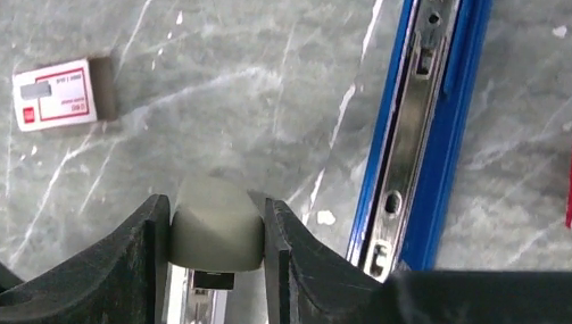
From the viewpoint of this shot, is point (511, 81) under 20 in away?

Yes.

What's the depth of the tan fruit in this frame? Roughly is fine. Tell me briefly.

The camera can't see the tan fruit from here.

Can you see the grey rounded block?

Yes.

